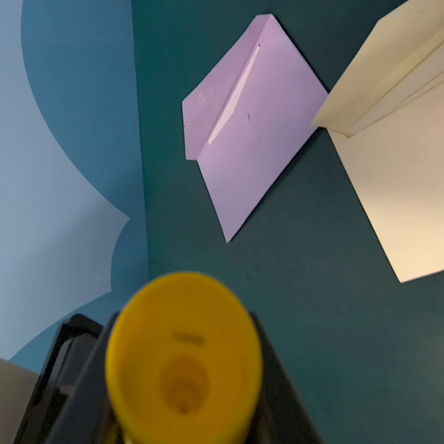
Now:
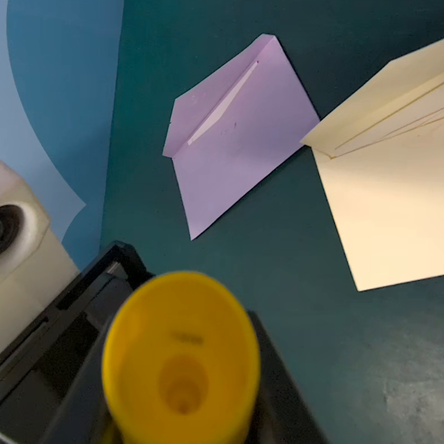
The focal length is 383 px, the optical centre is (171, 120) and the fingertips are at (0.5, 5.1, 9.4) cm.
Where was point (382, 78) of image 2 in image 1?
[380, 37]
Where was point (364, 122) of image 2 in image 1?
[377, 90]
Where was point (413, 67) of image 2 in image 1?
[414, 17]
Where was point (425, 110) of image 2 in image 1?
[442, 64]
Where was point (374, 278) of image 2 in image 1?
[416, 266]
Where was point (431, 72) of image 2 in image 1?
[441, 19]
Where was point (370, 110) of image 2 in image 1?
[382, 75]
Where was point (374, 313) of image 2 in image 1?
[421, 306]
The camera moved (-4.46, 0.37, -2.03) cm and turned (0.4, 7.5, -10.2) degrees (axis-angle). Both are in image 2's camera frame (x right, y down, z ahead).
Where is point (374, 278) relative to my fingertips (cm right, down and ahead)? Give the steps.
In image 1: (416, 266)
Lens distortion: small
Corrected for the turn = (416, 266) rotated by (-0.4, -7.5, 10.2) degrees = (324, 294)
Parallax in x = 324 - 374 = -50 px
Pixels from centre = 324 - 171 = 153 px
Depth = (focal length * move right - pixels from centre * move ahead) / parallax = (383 * (-4.46) - 153 * (-2.03)) / (-50) = (-1708.18 - (-310.59)) / (-50) = -1397.59 / (-50) = 28.0 cm
Right of the camera ≈ 14.9 cm
Down from the camera ≈ 10.8 cm
Offset = (right, down, depth) - fingertips = (14.9, 10.8, 28.0) - (0.5, 5.1, 9.4) = (14.4, 5.7, 18.6) cm
Would closing now pinch that exact spot? no
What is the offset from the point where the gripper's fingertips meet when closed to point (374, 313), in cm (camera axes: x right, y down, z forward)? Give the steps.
In image 1: (421, 306)
Lens distortion: small
Corrected for the turn = (421, 306) rotated by (-0.4, -7.5, 10.2) degrees = (322, 331)
Parallax in x = 322 - 374 = -52 px
Pixels from centre = 322 - 171 = 151 px
Depth = (focal length * move right - pixels from centre * move ahead) / parallax = (383 * (-4.46) - 151 * (-2.03)) / (-52) = (-1708.18 - (-306.53)) / (-52) = -1401.65 / (-52) = 27.0 cm
Right of the camera ≈ 14.4 cm
Down from the camera ≈ 12.7 cm
Offset = (right, down, depth) - fingertips = (14.4, 12.7, 27.0) - (0.5, 5.1, 9.4) = (13.9, 7.6, 17.6) cm
Would closing now pinch that exact spot? no
